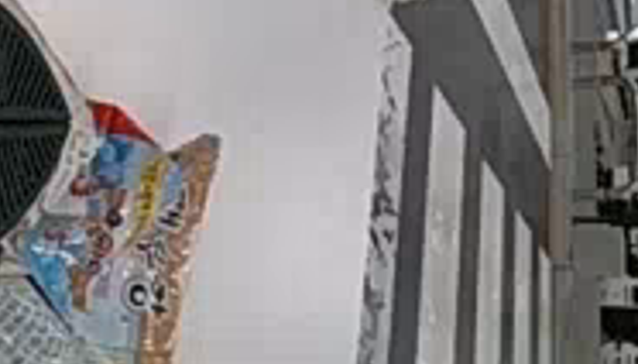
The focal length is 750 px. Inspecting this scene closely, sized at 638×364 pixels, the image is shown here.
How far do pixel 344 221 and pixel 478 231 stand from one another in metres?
3.62

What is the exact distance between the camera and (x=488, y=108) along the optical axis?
4.49m

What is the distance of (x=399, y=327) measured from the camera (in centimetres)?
289.9

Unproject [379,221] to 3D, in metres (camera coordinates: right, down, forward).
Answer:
(0.214, 0.137, 2.740)

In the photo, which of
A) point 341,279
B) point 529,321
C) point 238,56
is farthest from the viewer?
point 529,321

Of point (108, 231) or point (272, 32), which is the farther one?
point (272, 32)

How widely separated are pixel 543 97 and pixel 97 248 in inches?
252.10

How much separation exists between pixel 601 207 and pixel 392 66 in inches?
182.54

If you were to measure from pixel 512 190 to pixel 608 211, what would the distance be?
7.908 feet

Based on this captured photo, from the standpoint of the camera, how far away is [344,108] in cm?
58.6

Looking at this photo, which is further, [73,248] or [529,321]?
[529,321]

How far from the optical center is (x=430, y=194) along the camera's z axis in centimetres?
334.2

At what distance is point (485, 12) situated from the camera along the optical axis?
449.0 centimetres

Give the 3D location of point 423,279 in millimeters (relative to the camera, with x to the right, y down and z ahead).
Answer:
(433, 402, 3187)

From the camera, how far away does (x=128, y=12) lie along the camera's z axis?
35.4cm

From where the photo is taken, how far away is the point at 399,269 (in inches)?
115.19

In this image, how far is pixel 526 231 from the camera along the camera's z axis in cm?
535.3

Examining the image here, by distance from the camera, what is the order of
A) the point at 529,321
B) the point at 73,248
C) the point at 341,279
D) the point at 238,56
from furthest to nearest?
the point at 529,321
the point at 341,279
the point at 238,56
the point at 73,248

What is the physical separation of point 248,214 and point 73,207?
157mm

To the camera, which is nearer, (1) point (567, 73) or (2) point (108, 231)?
(2) point (108, 231)

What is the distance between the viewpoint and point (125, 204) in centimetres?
32.6

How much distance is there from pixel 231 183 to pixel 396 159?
2.54m

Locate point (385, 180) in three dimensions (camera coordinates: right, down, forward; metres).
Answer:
(0.248, -0.012, 2.834)
